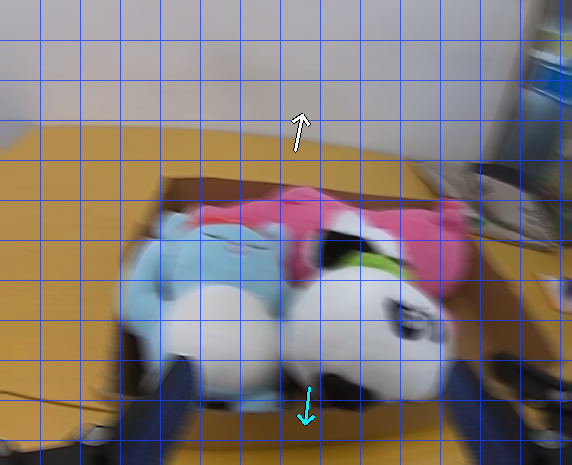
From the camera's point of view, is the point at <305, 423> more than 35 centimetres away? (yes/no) No
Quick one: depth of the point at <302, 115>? Roughly 94.5 centimetres
